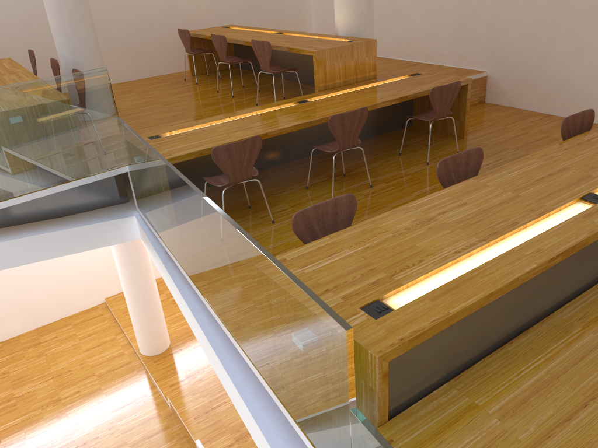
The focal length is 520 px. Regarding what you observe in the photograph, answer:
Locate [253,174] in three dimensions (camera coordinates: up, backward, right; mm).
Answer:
(364, -3779, -330)

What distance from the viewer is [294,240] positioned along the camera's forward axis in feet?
11.9

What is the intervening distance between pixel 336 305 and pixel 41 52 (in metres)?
6.53

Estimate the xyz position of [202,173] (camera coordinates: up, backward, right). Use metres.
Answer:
(0.44, -4.56, -0.85)

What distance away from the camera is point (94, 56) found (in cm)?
543

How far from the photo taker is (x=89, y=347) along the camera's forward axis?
7481mm

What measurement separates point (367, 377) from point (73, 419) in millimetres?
5747

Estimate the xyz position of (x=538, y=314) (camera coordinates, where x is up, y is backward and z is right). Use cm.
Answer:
(-39, -222, 103)

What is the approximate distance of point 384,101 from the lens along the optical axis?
14.8 feet

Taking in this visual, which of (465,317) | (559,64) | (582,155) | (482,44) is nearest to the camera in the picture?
(465,317)

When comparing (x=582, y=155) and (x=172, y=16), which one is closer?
(x=582, y=155)

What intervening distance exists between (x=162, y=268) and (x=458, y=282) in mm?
2472

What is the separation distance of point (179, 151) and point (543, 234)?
2.45m

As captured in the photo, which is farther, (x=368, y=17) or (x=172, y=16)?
(x=172, y=16)

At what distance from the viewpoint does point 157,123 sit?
209 inches

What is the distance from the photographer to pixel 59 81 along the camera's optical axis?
3687 millimetres

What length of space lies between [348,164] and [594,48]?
279 cm

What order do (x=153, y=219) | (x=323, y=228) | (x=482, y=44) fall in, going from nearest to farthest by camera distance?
1. (x=323, y=228)
2. (x=153, y=219)
3. (x=482, y=44)

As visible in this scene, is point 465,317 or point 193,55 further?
point 193,55

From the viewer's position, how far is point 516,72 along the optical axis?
5989 mm

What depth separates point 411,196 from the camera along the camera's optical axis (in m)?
4.14

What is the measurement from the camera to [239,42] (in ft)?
19.7

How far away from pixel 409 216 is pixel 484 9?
4646 mm
